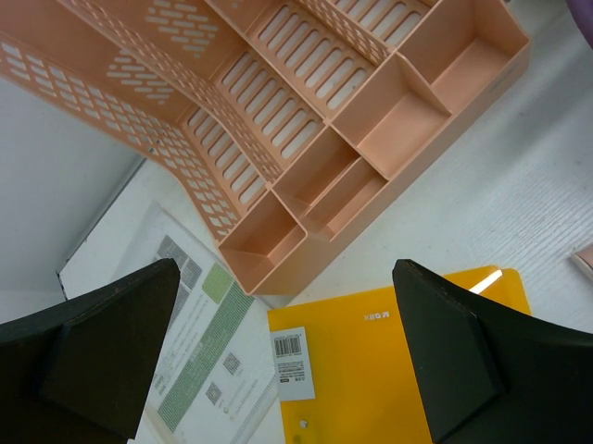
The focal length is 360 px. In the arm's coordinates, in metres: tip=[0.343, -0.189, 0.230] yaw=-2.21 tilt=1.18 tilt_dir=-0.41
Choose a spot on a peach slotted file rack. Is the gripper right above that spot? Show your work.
Peach slotted file rack: at (295, 115)
Where the gripper would land: (412, 292)
Offset right in the image ~ -0.121 m
Offset up in the image ~ 0.217 m
Image right, in the arm's axes = (cos(yaw), sin(yaw)) = (cos(-2.21), sin(-2.21)) = (-0.597, -0.803)
Image up, in the arm's axes = (-sin(yaw), cos(yaw)) = (0.803, -0.597)
Move = offset right * image right + offset up * image up = -0.121 * (-0.597, -0.803) + 0.217 * (0.803, -0.597) = (0.246, -0.032) m
New position = tip + move = (0.343, -0.189) + (0.246, -0.032) = (0.589, -0.221) m
Length of the move = sqrt(0.246**2 + (-0.032)**2) = 0.248 m
Lined up (within 0.02 m)? 0.248 >= 0.02, so no
